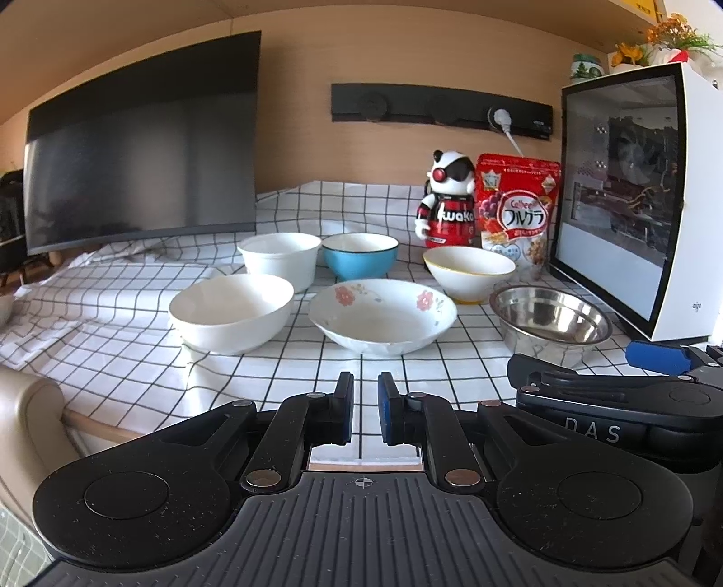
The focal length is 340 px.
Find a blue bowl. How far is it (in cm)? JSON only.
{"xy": [359, 260], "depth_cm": 55.9}
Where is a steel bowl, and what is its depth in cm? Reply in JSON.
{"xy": [549, 323], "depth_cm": 43.0}
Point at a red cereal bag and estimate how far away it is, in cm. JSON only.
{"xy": [519, 212], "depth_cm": 61.0}
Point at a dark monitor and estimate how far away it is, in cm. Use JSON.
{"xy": [144, 144], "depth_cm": 56.5}
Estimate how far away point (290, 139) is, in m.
0.678
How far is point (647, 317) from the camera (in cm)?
37.2
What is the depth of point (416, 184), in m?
0.709
